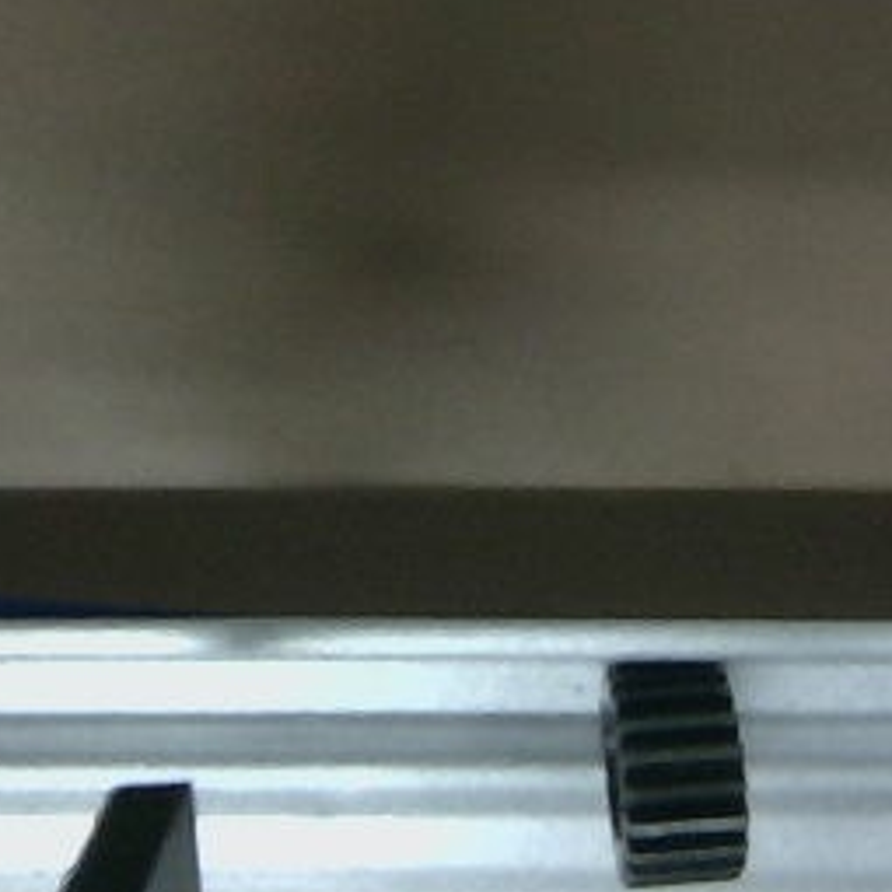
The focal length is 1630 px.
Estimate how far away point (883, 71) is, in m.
0.169
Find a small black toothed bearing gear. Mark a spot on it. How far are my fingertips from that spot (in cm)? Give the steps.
Where the fingertips would meet: pixel (630, 830), depth ≈ 16.0 cm
Small black toothed bearing gear: pixel (669, 708), depth ≈ 16.6 cm
Forward = object depth - fingertip depth = 16.6 - 16.0 = 0.6 cm
Right of the fingertips ≈ 0.4 cm
Down from the fingertips ≈ -1.0 cm
Straight-line distance = √(forward² + right² + down²) = √(0.6² + 0.4² + (-1.0)²) = 1.2 cm
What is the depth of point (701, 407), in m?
0.173
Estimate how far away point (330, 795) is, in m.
0.176
